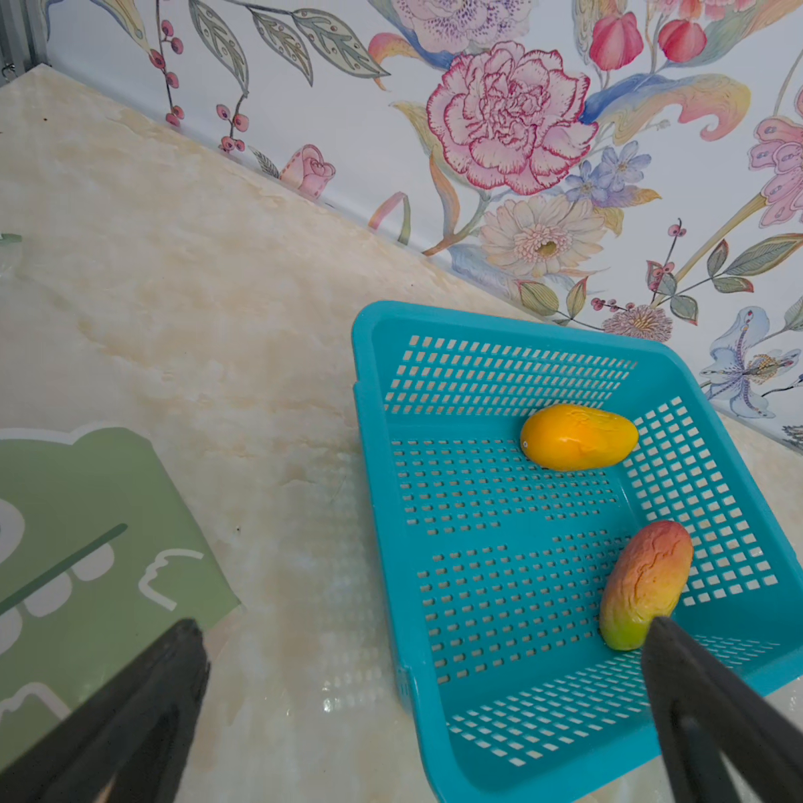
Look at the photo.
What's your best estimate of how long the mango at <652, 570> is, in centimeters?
close to 11.5 cm
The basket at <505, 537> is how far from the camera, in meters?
Close to 0.369 m.
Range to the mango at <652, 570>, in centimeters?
Looks like 35.7 cm.
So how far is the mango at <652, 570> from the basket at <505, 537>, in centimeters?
Best guess: 11.7 cm.
